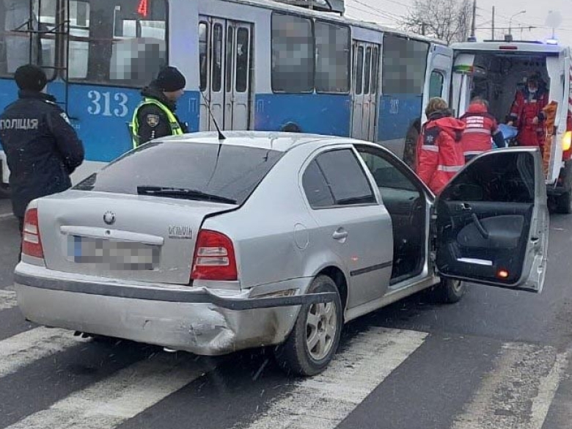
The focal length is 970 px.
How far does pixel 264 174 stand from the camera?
5.78 m

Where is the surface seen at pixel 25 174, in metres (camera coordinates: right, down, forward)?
(-1.96, -0.30, 7.22)

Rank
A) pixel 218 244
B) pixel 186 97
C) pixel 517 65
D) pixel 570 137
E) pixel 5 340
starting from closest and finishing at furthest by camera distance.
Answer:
pixel 218 244
pixel 5 340
pixel 186 97
pixel 570 137
pixel 517 65

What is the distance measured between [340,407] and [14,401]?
1.79m

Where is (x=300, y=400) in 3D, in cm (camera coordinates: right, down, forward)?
(8, 104, 545)

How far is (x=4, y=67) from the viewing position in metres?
12.0

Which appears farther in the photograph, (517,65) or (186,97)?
(517,65)

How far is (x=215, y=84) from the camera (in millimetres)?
12181

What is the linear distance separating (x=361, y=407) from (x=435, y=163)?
560cm

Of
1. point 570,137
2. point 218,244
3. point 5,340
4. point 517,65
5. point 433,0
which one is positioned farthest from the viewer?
point 433,0

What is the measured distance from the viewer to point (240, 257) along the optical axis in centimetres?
522

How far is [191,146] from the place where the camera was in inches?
250

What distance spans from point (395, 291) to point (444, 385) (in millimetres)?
1115

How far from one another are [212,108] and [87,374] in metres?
6.68

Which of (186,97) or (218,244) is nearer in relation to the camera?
(218,244)

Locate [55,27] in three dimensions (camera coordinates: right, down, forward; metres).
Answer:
(-2.74, -2.22, 11.44)

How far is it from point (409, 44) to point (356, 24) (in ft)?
10.8

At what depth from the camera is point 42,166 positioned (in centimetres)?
720

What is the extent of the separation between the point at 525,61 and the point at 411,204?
9235 mm

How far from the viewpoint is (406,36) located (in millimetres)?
19554

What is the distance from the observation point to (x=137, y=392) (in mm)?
5484

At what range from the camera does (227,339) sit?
522cm

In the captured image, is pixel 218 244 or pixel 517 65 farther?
pixel 517 65
